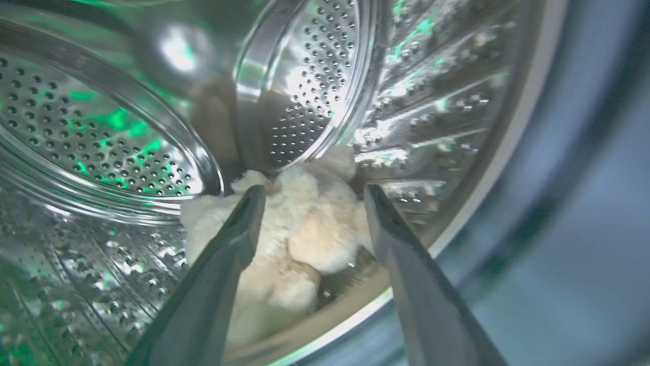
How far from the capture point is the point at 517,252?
0.372ft

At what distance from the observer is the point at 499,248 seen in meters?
0.120

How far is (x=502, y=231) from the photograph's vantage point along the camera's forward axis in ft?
0.396

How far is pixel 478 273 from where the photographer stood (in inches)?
4.95

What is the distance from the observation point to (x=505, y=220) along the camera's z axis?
0.121 meters

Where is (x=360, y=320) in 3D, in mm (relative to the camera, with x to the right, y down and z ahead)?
(25, 94, 159)

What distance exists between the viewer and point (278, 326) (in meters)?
0.180

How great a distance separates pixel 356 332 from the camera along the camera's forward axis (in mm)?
156

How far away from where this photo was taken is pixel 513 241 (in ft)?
0.381

